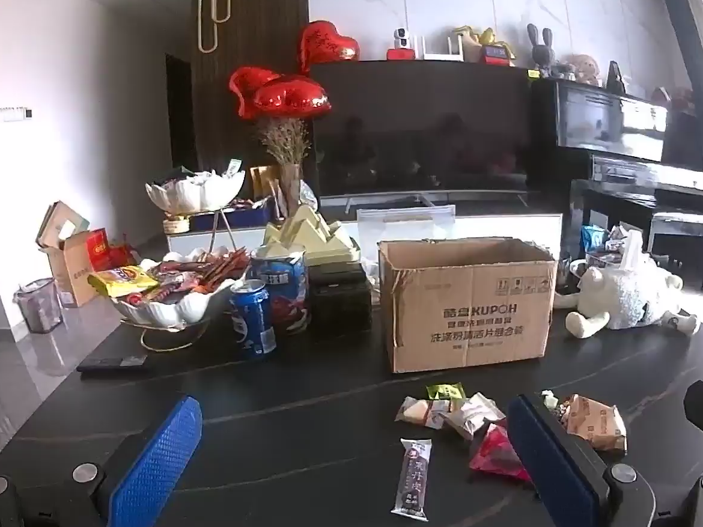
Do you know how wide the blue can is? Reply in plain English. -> The physical width of the blue can comes out to 5.5 cm.
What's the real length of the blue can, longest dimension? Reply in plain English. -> The longest side of the blue can is approximately 11.9 cm.
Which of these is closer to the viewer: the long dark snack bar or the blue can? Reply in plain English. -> Looking at the long dark snack bar and the blue can, what sits nearer the lens is the long dark snack bar.
